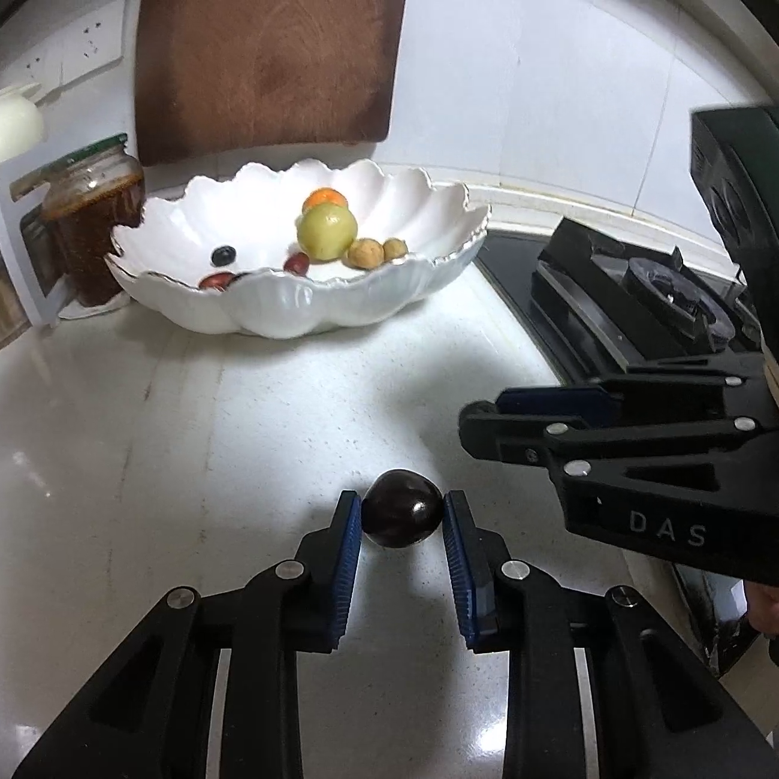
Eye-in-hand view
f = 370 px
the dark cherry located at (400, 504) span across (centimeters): 2.6
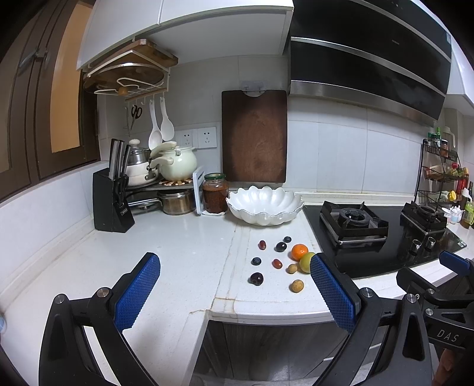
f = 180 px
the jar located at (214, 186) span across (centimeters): 9.4
